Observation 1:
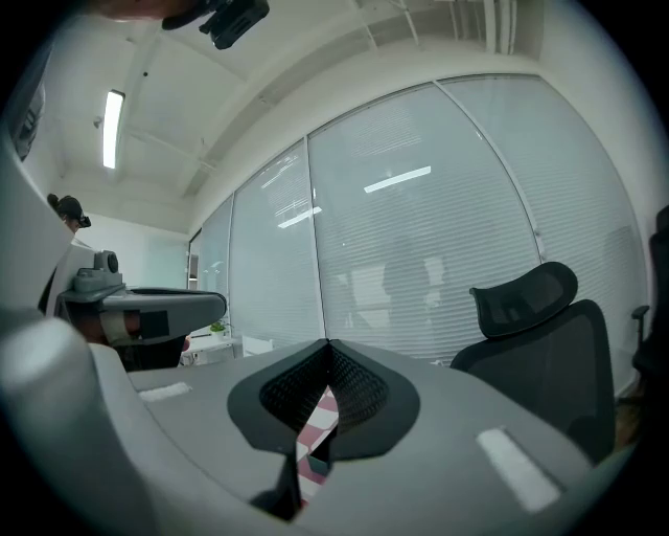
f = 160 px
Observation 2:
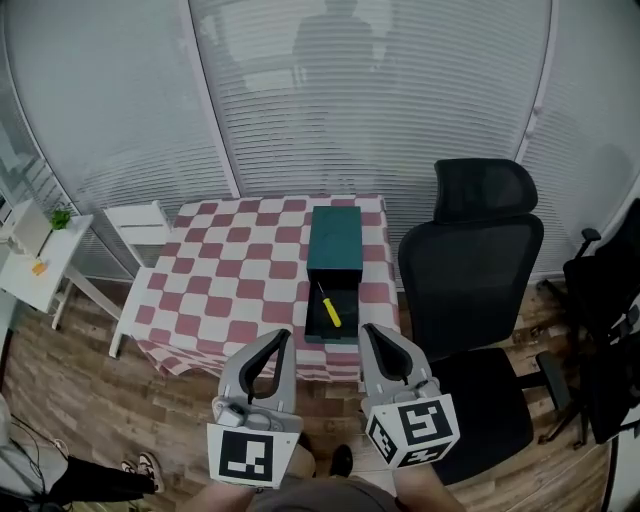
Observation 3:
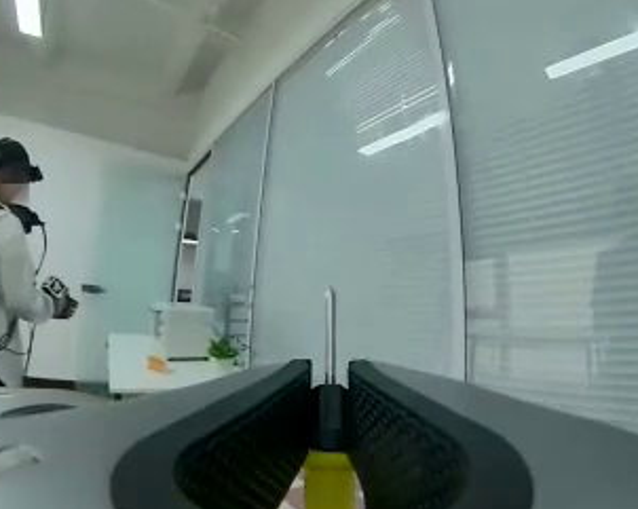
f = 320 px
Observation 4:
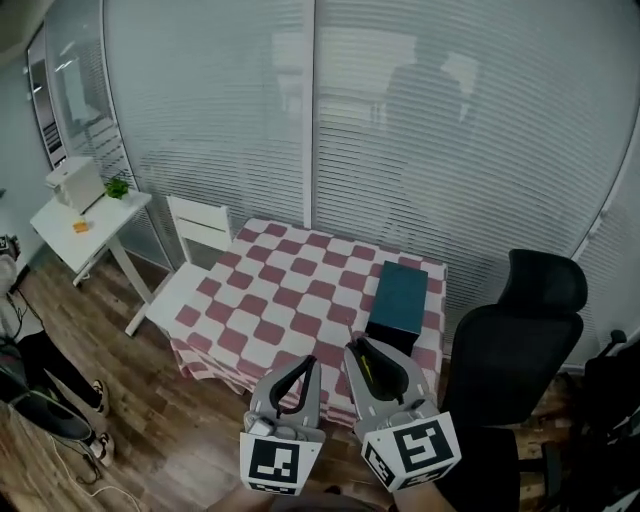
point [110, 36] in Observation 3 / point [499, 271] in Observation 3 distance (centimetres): 388
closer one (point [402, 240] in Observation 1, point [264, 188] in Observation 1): point [402, 240] in Observation 1
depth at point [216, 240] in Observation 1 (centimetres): 165
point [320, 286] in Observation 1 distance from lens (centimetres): 84
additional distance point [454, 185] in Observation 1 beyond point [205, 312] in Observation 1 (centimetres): 46
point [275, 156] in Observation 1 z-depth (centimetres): 125
